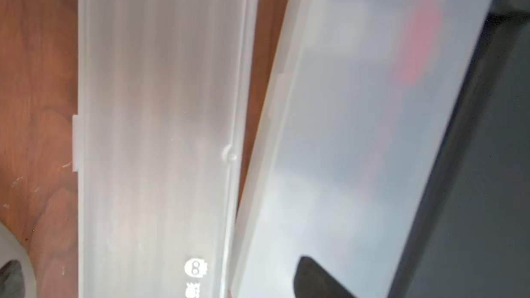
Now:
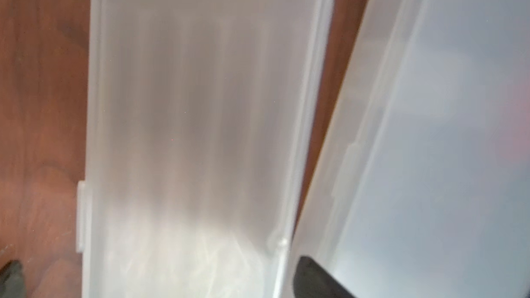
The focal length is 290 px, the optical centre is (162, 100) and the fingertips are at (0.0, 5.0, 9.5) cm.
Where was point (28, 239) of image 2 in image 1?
[35, 171]
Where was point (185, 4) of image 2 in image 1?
out of view
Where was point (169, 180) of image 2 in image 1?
[144, 110]
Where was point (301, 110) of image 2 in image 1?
[242, 49]
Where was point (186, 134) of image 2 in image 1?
[156, 73]
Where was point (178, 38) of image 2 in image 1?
out of view
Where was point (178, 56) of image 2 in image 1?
[147, 12]
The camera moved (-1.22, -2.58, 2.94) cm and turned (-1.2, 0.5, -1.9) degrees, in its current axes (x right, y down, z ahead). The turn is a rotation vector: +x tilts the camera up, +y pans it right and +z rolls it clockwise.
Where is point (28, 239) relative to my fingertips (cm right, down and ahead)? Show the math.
Same point in image 1: (35, 171)
Lens distortion: small
Without the rotation = (35, 171) rotated by (1.2, -0.5, 1.9) degrees = (30, 161)
Parallax in y = 161 - 239 = -78 px
Pixels from centre = 161 - 100 = 61 px
Depth = (focal length * move down - pixels from centre * move ahead) / parallax = (290 * (-2.58) - 61 * 2.94) / (-78) = (-748.2 - 179.34) / (-78) = -927.54 / (-78) = 11.9 cm
Right of the camera: about -5.5 cm
Down from the camera: about 5.3 cm
Offset = (right, down, depth) - fingertips = (-5.5, 5.3, 11.9) - (0.0, 5.0, 9.5) = (-5.5, 0.3, 2.4) cm
Between the fingers? no
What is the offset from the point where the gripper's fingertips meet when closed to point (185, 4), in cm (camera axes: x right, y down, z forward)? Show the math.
Same point in image 1: out of view, so can't triangulate
Depth by eye: about 10.2 cm
Right of the camera: about 0.8 cm
Down from the camera: about -3.2 cm
Offset = (right, down, depth) - fingertips = (0.8, -3.2, 10.2) - (0.0, 5.0, 9.5) = (0.8, -8.2, 0.7) cm
Between the fingers? no
